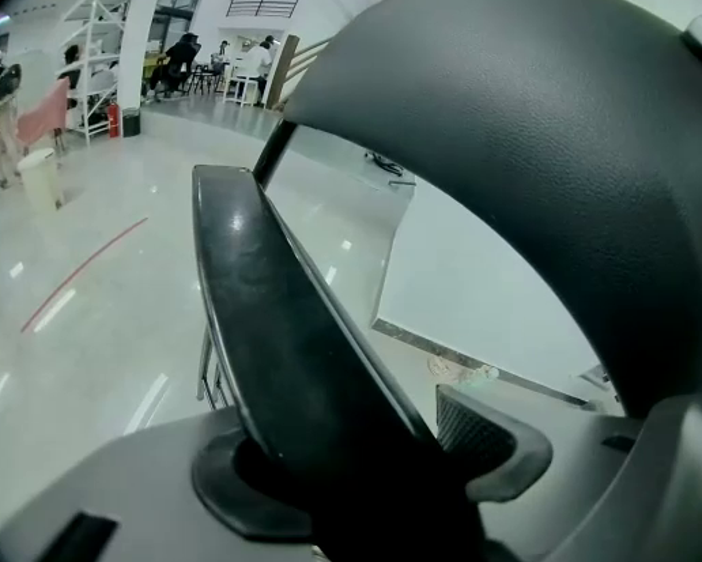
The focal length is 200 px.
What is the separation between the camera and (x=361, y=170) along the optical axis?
1.811m

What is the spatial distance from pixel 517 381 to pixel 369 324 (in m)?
1.080

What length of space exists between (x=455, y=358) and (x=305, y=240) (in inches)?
44.38

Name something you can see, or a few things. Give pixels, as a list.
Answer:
- backrest (561, 149)
- seat (276, 340)

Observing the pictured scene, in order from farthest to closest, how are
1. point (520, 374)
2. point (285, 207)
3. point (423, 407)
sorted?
point (285, 207)
point (520, 374)
point (423, 407)

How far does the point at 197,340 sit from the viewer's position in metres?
0.681

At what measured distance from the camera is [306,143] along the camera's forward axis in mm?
1884

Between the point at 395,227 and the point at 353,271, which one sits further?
the point at 395,227

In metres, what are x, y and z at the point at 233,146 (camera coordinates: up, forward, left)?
(1.228, 1.601, 1.097)

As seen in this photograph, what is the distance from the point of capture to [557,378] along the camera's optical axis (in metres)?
0.930

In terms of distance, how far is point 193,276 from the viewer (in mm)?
844

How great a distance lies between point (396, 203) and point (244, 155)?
4.717 ft

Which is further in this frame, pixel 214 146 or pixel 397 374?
pixel 214 146

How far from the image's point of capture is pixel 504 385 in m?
1.005

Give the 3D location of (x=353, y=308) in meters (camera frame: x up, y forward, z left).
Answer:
(-0.138, 1.041, -0.009)

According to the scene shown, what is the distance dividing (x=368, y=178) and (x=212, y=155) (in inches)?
60.63

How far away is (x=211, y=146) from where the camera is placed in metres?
1.634

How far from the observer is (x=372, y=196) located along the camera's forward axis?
63.46 inches
